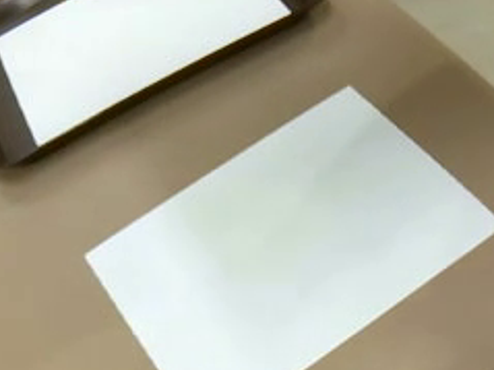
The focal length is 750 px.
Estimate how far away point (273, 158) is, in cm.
66.9
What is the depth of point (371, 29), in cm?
73.2
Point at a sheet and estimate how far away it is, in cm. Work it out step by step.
Pixel: (302, 238)
Edges: (145, 347), (423, 152)
Size in pixels = √((423 − 145)² + (347 − 152)²) = 340 px
Actual size ≈ 29.2 cm
Depth = focal length × actual size ÷ size in pixels = 750 × 29.2 ÷ 340 = 64.4 cm
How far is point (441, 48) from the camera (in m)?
0.703
